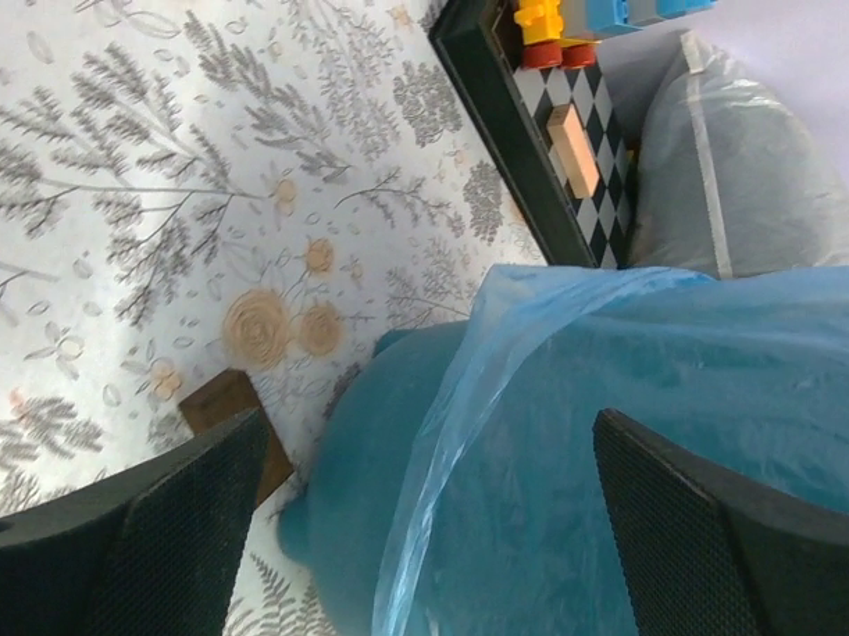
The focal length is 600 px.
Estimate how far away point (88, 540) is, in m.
0.074
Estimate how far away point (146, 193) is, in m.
0.239
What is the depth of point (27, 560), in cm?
6.3
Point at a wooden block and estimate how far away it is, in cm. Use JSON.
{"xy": [566, 131], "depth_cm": 44.8}
